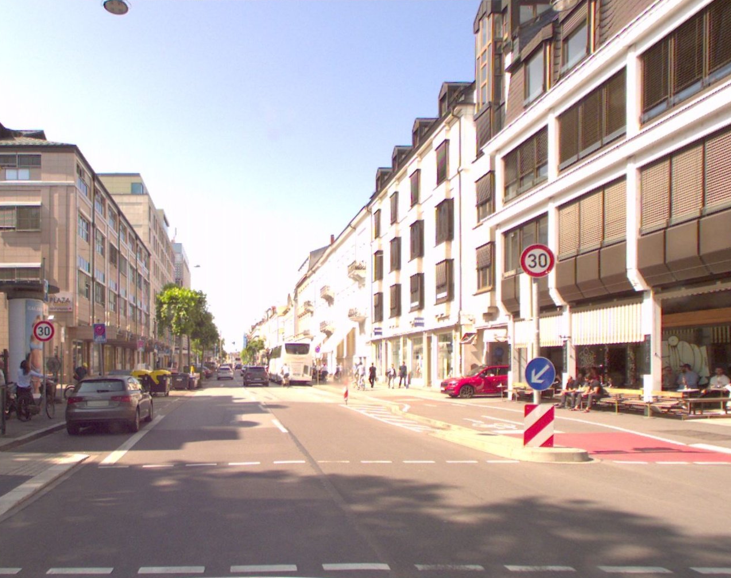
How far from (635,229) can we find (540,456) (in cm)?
1117

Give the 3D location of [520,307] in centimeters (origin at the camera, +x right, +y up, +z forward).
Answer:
(603, -89, 2537)

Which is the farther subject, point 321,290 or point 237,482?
point 321,290

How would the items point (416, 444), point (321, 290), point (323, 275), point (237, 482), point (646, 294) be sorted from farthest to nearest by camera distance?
1. point (323, 275)
2. point (321, 290)
3. point (646, 294)
4. point (416, 444)
5. point (237, 482)

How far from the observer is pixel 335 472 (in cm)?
791

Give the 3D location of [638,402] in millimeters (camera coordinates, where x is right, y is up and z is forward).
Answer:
(7752, -3435, 18627)

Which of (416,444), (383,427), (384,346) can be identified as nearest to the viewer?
(416,444)

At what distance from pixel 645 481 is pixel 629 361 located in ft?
55.7

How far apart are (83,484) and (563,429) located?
1172 centimetres

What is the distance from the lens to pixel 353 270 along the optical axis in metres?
50.6

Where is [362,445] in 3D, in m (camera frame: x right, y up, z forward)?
(-0.11, -3.02, 10.91)

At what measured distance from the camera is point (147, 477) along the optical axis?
282 inches

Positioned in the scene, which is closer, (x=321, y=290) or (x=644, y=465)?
(x=644, y=465)

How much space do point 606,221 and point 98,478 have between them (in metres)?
18.3

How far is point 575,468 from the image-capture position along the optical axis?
389 inches

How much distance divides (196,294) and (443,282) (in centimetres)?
1792

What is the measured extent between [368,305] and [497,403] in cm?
2596

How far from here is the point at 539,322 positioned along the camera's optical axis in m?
24.8

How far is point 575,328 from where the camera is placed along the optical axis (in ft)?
74.1

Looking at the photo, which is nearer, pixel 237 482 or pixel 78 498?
pixel 78 498

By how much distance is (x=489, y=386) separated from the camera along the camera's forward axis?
27748 mm

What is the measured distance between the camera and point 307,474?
768cm

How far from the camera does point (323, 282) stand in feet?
236
